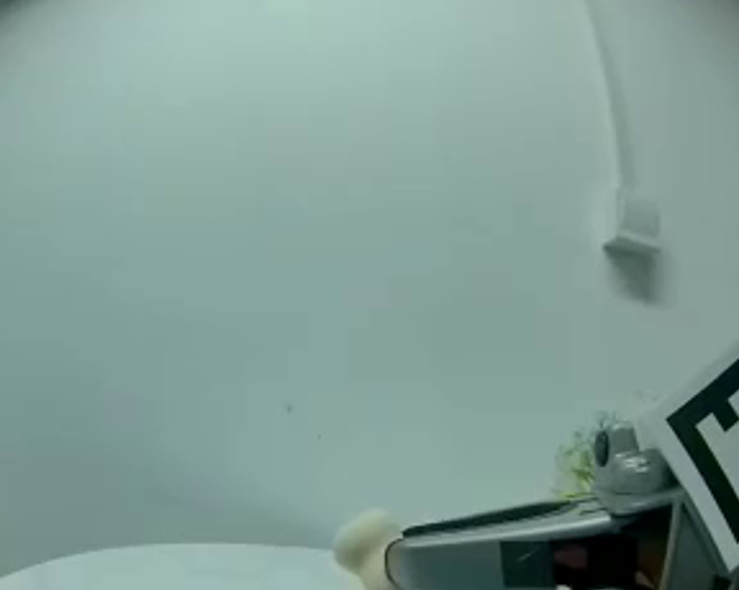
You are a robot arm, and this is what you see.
Judging by eye, pixel (432,570) is 15.5 centimeters from the camera.
Pixel (206,506) has a depth from the camera of 57.8 centimeters.
A string stretched from pixel (21,244) to pixel (606,265) would measure 117.1 centimeters.
The estimated depth of pixel (606,265) from the camera is 65.5 centimeters.
Measured from the camera, pixel (583,291) is 64.7 centimeters away.
Taking depth into account, pixel (432,570) and pixel (583,291) are 60.0 centimeters apart.
Judging by eye, pixel (180,532) is 56.5 centimeters from the camera.
